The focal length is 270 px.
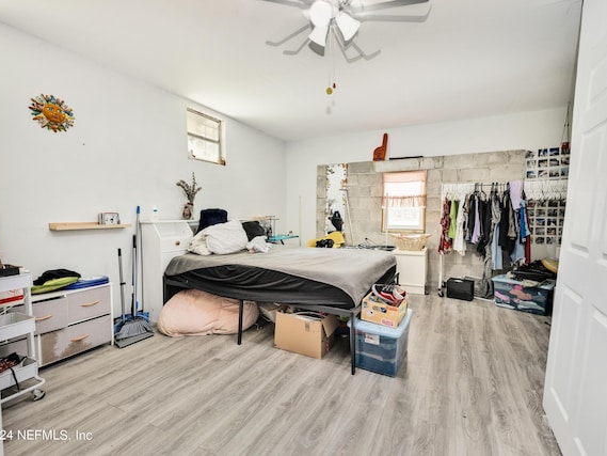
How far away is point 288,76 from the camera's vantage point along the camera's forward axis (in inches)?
118

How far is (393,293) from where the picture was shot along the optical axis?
230 cm

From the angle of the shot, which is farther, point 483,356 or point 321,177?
point 321,177

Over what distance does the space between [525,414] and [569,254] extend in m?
1.04

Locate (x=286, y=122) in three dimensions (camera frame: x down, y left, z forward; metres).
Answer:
(-1.76, 0.27, 4.53)

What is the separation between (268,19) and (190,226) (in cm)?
265

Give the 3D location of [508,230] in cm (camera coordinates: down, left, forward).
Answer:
(3, -296, 377)

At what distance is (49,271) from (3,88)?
4.97 ft

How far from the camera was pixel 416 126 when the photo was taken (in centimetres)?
456

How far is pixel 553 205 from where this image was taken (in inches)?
145

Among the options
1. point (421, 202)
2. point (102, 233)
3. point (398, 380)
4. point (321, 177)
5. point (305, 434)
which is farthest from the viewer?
point (321, 177)

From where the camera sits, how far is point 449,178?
14.2 feet

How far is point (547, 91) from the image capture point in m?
3.12

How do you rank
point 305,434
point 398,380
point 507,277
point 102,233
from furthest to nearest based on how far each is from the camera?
point 507,277
point 102,233
point 398,380
point 305,434

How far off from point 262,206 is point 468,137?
3695 millimetres

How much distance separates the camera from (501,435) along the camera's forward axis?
150cm

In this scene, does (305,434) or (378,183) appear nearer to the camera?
(305,434)

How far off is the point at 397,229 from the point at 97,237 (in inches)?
168

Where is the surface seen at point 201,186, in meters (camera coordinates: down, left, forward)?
(-0.60, 1.46, 3.98)

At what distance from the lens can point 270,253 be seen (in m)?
3.31

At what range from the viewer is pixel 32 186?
8.00 feet

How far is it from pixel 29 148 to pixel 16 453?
2.23 meters
